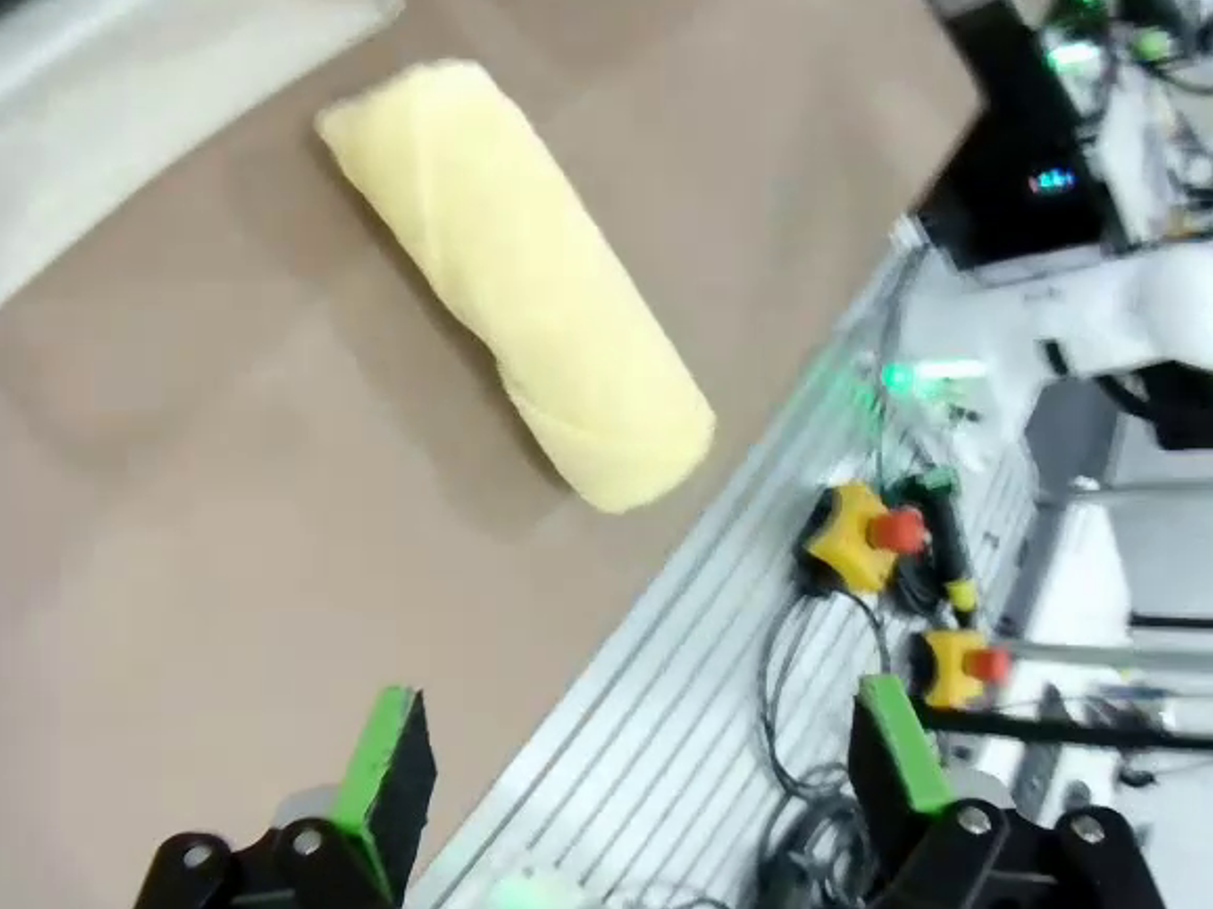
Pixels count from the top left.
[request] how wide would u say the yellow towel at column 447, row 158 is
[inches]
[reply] 2.8 inches.
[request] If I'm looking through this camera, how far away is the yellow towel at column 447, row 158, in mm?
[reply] 284 millimetres.
